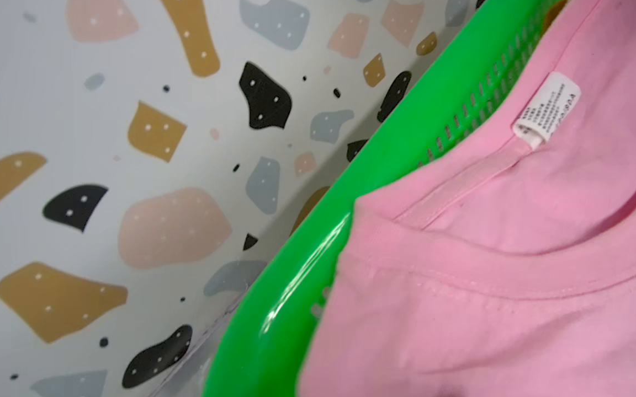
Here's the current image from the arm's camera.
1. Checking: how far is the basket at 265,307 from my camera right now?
Its depth is about 13.4 centimetres.
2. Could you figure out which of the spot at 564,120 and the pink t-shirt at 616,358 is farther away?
The farther one is the spot at 564,120.
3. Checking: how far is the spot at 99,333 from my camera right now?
It's roughly 24.2 centimetres from the lens.
